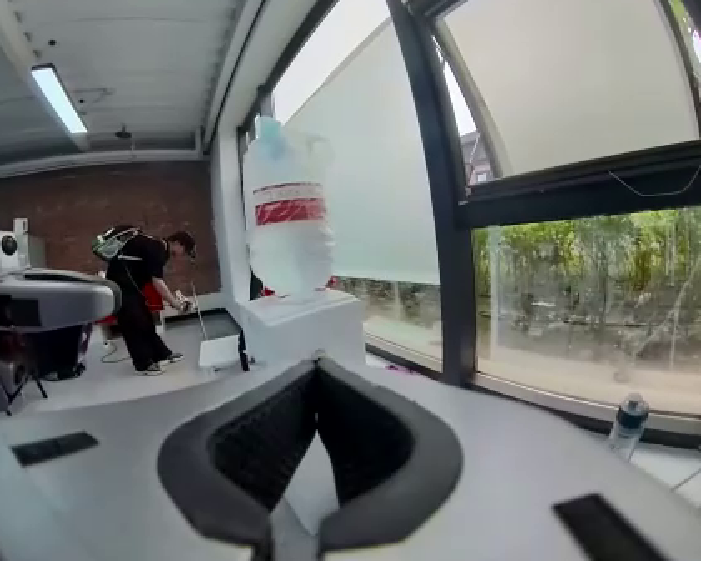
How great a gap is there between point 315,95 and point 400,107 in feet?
2.574

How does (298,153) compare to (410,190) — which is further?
(410,190)

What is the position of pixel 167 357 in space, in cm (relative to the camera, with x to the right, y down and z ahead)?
(-169.3, 78.7, 200.7)

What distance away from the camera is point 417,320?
1.171 m

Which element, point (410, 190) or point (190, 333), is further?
point (190, 333)

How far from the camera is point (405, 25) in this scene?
2.156ft

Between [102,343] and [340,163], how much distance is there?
3.520 m

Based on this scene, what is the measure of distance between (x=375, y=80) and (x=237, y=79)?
63.34 inches

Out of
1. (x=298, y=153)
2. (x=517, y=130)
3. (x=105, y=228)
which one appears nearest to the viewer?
(x=298, y=153)

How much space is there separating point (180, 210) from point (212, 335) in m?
1.977

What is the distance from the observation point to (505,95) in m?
0.652

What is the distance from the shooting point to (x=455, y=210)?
2.567ft

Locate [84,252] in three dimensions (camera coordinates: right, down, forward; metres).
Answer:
(-3.757, -0.249, 2.416)

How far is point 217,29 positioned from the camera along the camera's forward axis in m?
1.248

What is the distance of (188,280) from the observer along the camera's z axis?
333.7cm

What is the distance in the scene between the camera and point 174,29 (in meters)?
1.078

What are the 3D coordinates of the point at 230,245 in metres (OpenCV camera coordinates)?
(-1.460, -0.402, 2.824)

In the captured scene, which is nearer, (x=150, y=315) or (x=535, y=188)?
(x=535, y=188)

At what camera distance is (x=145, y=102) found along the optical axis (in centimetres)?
185.5

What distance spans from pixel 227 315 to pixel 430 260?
3.267 metres

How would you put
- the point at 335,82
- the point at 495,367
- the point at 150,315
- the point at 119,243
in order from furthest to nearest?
the point at 150,315, the point at 119,243, the point at 335,82, the point at 495,367

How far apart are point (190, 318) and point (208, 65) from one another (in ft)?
11.002

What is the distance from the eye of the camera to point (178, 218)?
3.146 metres
